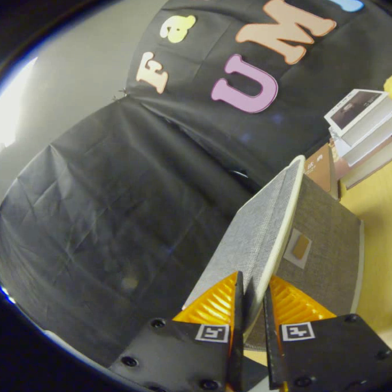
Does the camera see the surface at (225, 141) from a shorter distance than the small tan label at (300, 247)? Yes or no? no
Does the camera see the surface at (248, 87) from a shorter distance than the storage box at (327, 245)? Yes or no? no
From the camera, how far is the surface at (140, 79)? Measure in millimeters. 1103mm
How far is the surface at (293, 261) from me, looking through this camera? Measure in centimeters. 14.6cm
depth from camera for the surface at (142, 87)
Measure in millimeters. 1153mm
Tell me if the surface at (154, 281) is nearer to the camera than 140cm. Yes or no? yes
